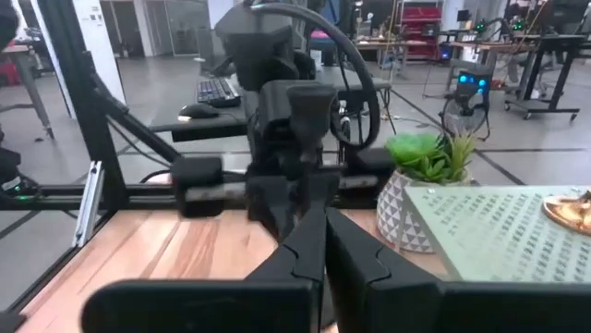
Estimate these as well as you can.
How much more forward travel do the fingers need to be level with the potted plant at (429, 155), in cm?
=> It's 33.6 cm.
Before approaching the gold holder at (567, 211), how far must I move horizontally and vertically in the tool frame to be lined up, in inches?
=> It's 10.0 in to the right and 3.4 in down.
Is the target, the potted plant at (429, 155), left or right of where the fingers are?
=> Confirmed: right.
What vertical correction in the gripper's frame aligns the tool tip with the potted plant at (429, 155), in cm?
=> Move the gripper 8.7 cm down.
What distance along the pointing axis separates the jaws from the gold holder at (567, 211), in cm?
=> About 16.3 cm.
